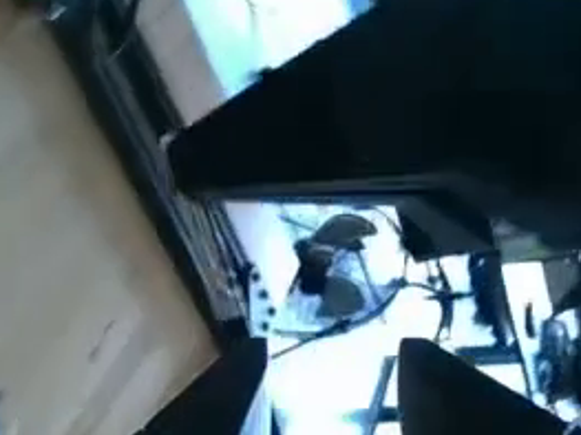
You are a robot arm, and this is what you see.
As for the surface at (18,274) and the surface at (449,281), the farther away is the surface at (449,281).
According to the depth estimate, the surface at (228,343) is 24 inches from the camera.
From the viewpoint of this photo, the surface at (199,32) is 26 inches away.
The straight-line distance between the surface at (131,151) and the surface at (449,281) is 138 inches.
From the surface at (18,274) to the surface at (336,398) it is 105 inches.
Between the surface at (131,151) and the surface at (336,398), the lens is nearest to the surface at (131,151).
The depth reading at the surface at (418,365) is 4 inches.
